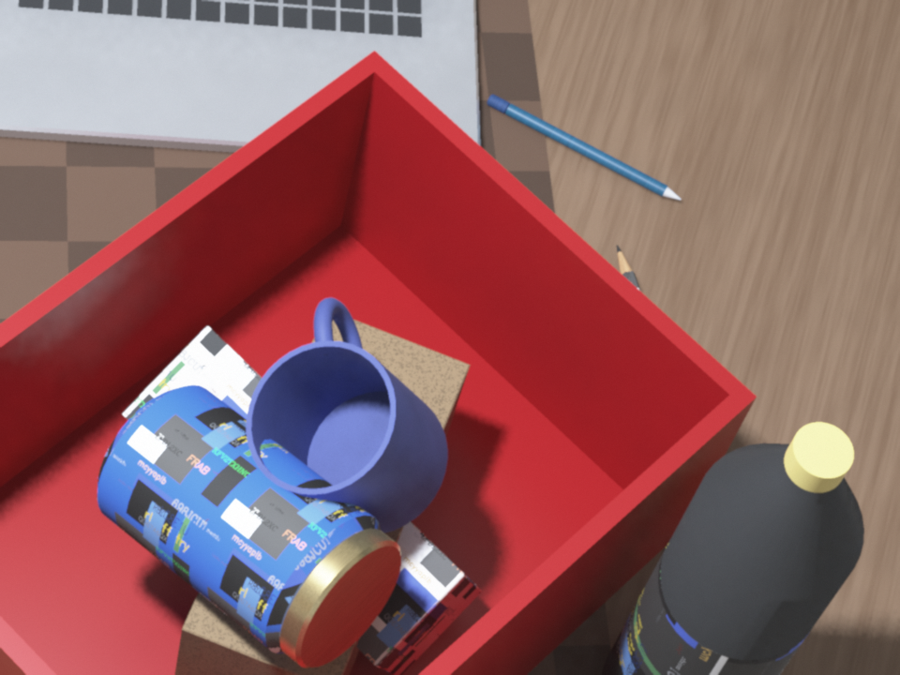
Query: What's the distance from my viewpoint to the bottle at x=749, y=562?
Result: 4 ft
Query: From the camera, how far is the jar at x=247, y=527?
Result: 4 ft
Query: Along the viewing direction, how far away is point x=410, y=312?
Result: 5 ft
Query: If I'm looking through this camera, how far away is point x=282, y=409?
Result: 4 ft
Query: Guess how far the mug at x=349, y=425 is from the lens.
Result: 5 ft
Query: The pen at x=581, y=147 or point x=580, y=536, farther from camera?
Result: the pen at x=581, y=147
Query: Depth to point x=556, y=279, please.
Result: 5 ft
